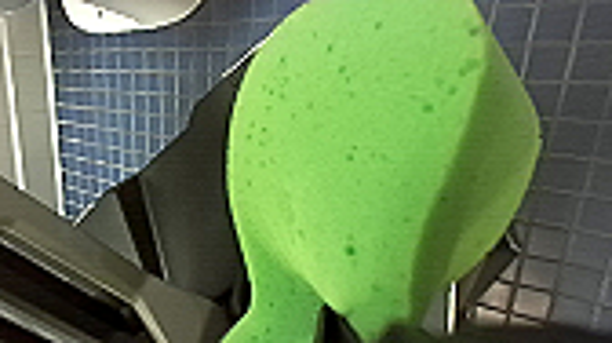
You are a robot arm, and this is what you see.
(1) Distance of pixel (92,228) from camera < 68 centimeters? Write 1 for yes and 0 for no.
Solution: 1
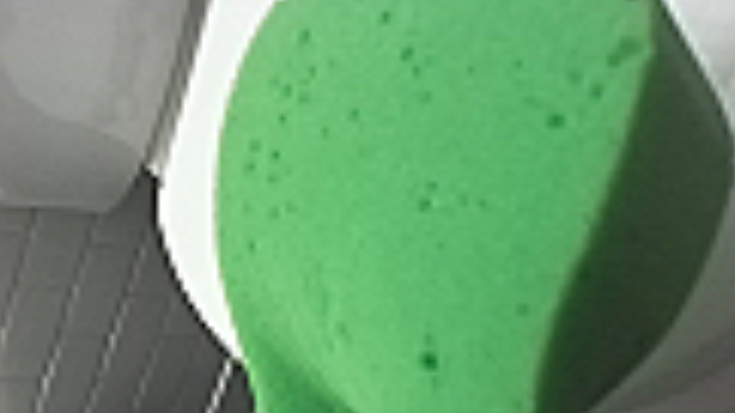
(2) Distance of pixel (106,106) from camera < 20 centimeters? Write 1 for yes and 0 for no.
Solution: 0
